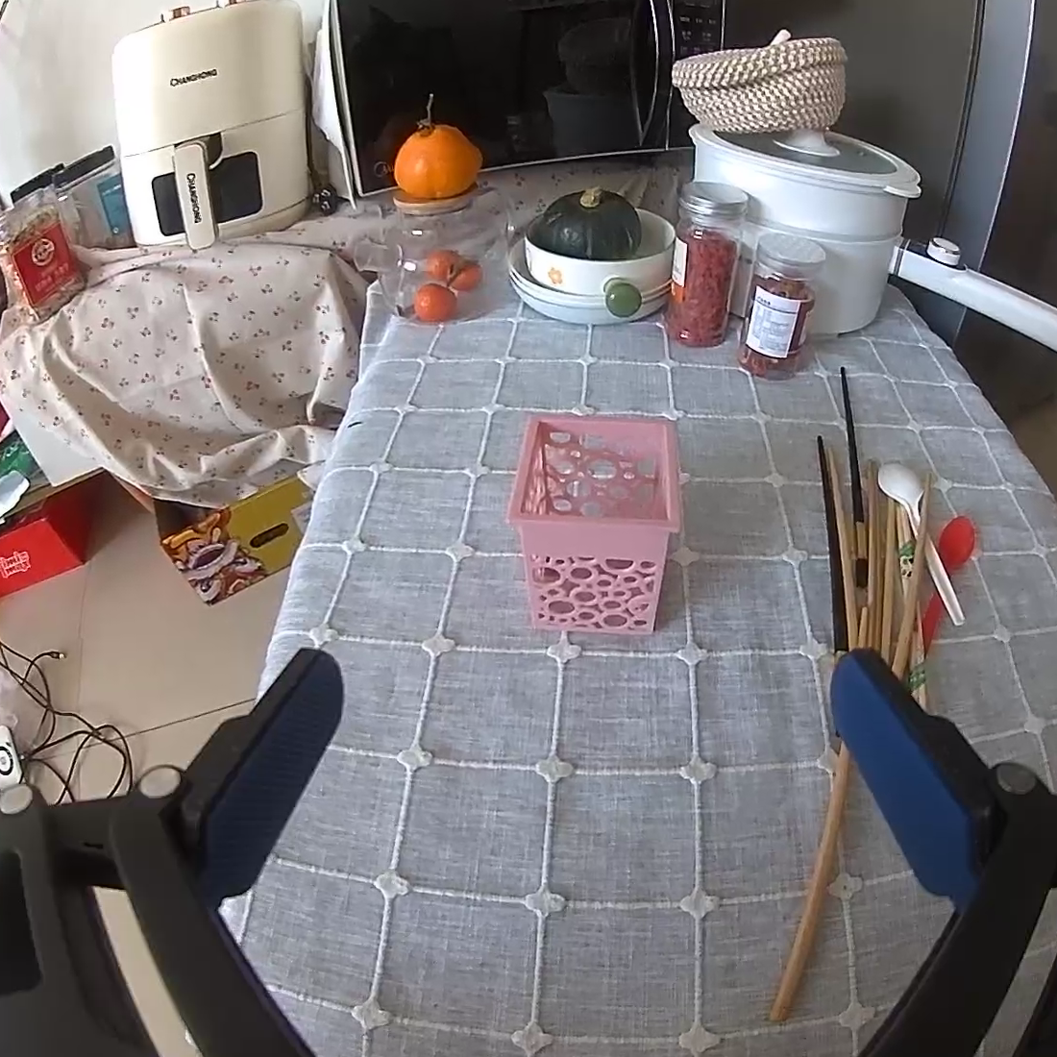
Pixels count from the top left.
### If a crop box centered on the red spoon located at (959, 537) were slid until it was centered on the squash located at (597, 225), would it slide right or left?
left

### If someone behind the camera can't find the white spoon located at (896, 477), should I say check to the right or left of the squash?
right

### With y measured downward from the top of the image, whose center has the higher y number, the red spoon located at (959, 537) or the squash?
the red spoon

